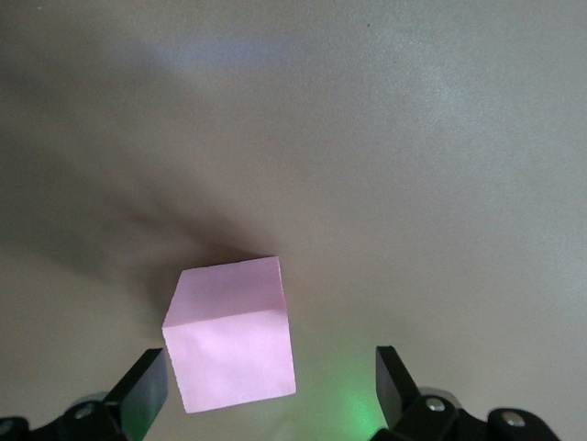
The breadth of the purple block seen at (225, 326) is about 6.2 centimetres.
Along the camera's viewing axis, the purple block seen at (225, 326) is 17.7 centimetres out.
